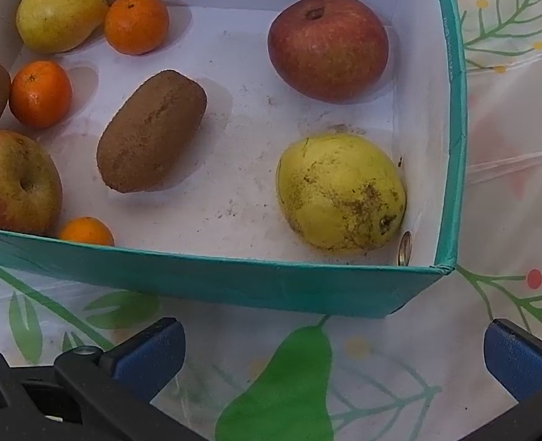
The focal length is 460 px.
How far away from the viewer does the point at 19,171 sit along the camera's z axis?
0.690 ft

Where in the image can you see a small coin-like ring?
(405,257)

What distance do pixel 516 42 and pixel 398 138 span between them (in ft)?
0.454

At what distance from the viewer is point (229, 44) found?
29.0 centimetres

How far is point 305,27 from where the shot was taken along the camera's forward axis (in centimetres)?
23.3

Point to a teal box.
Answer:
[216,282]

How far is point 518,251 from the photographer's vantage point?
0.782 ft

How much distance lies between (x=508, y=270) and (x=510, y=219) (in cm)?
3.2

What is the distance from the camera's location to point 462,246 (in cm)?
24.1

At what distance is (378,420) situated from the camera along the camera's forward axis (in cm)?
21.5

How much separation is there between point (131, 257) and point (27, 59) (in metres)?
0.242

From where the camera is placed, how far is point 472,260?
9.38 inches

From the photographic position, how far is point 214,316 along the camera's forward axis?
23.6cm

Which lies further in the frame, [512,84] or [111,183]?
[512,84]

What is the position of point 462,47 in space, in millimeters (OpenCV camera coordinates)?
(73, -68, 158)

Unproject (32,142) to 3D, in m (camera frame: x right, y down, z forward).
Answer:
(-0.133, -0.041, 0.226)

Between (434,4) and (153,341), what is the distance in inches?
7.28

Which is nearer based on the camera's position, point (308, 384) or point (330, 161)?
point (330, 161)

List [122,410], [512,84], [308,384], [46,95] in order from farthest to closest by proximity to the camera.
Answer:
1. [512,84]
2. [46,95]
3. [308,384]
4. [122,410]
